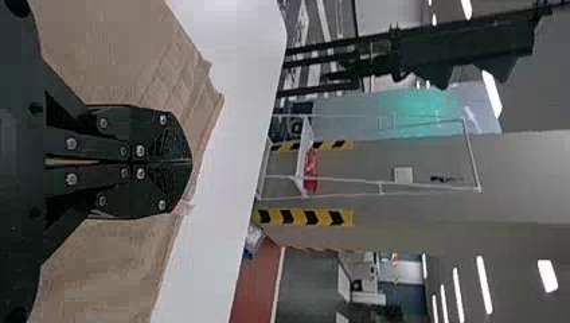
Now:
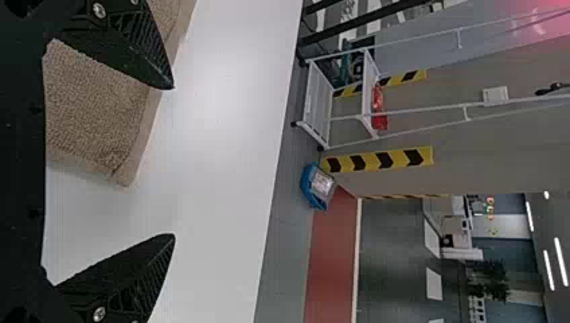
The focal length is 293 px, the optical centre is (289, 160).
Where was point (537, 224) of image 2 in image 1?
[428, 272]
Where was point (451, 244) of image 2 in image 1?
[360, 288]
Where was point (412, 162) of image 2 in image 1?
[334, 222]
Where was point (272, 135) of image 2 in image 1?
[238, 257]
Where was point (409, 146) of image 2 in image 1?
[333, 207]
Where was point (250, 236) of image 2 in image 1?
out of view
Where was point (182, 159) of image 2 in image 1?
[177, 303]
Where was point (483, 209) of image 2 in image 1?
[389, 255]
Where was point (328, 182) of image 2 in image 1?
[257, 233]
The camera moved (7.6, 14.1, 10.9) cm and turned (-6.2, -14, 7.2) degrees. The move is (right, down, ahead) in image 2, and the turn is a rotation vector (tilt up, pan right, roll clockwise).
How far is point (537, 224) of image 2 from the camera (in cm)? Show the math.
Same point in image 1: (428, 272)
Lens distortion: small
Without the rotation = (428, 272) rotated by (6.2, 14, -7.2) degrees = (536, 227)
Shift in y = 227 - 224 = 3 px, too small to triangulate
Depth by eye: about 999.1 cm
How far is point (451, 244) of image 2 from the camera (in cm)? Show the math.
Same point in image 1: (360, 288)
Lens distortion: small
Without the rotation = (360, 288) rotated by (6.2, 14, -7.2) degrees = (453, 248)
Shift in y = 248 - 244 = 4 px, too small to triangulate
Depth by eye: about 789.8 cm
